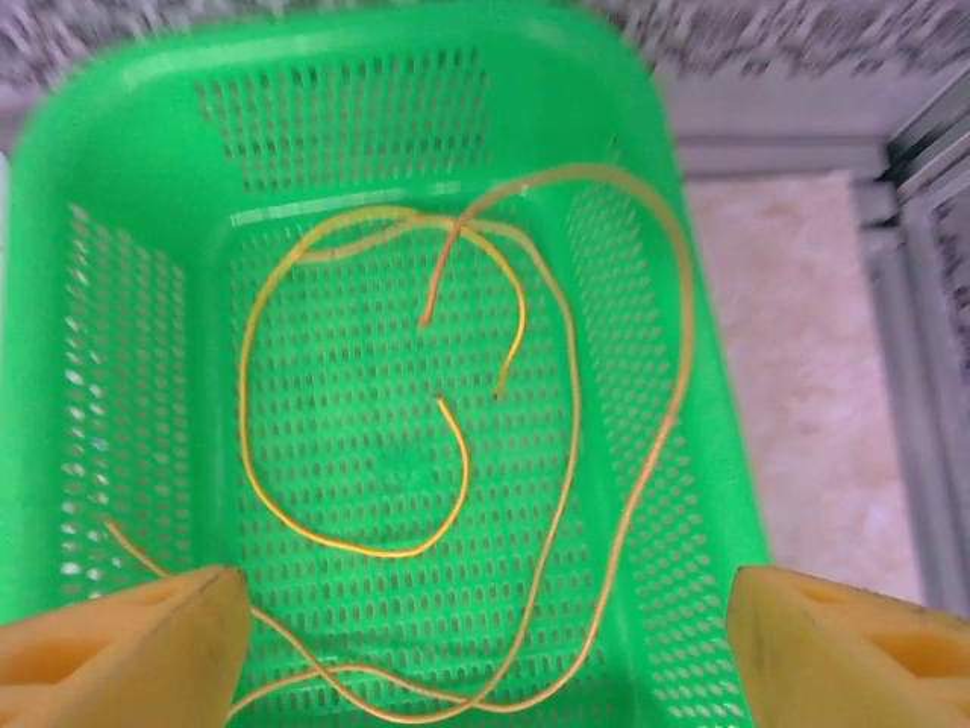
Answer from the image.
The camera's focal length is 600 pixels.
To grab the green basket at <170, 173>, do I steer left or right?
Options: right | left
left

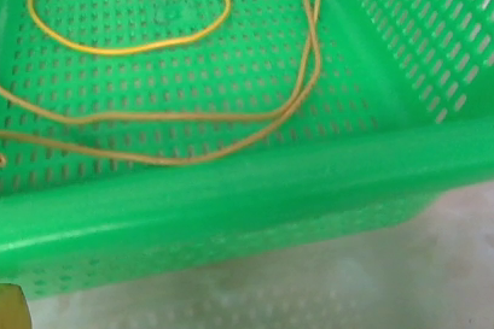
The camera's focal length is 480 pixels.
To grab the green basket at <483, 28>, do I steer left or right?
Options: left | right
right

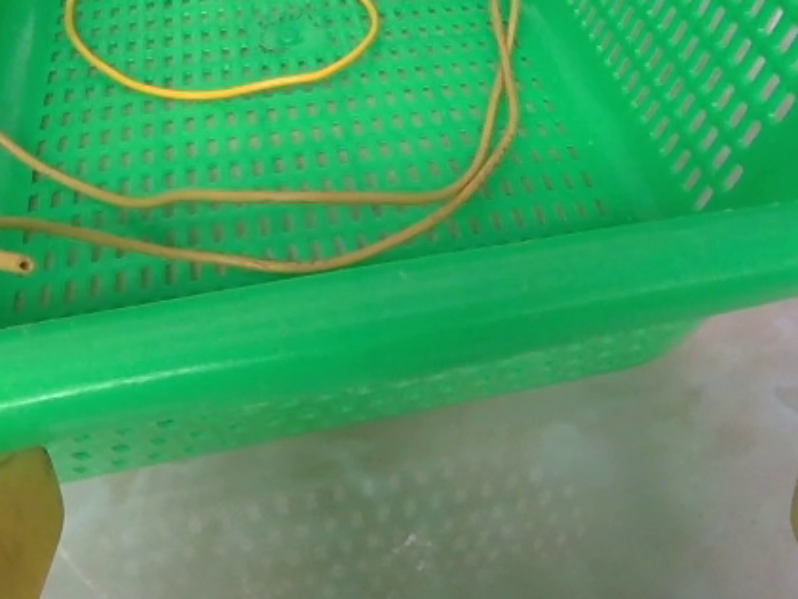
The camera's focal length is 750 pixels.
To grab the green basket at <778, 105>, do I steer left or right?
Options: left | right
right

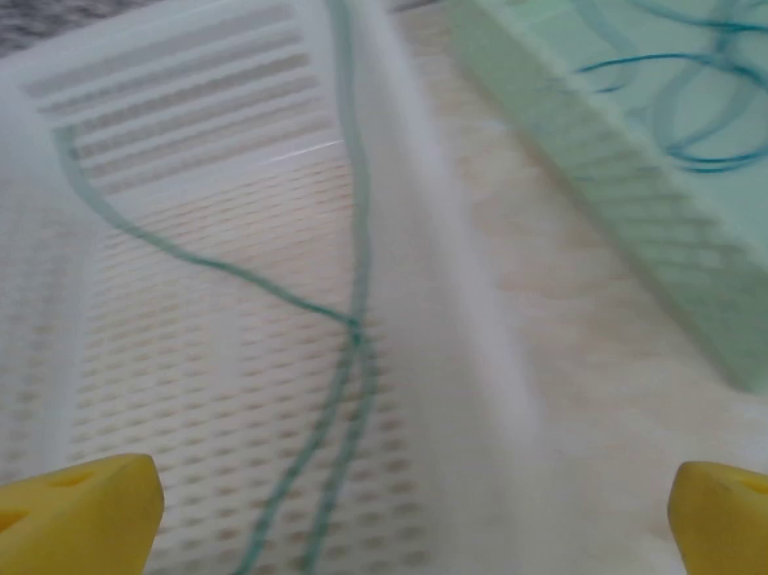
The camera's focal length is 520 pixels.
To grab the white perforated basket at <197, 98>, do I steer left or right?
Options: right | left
left

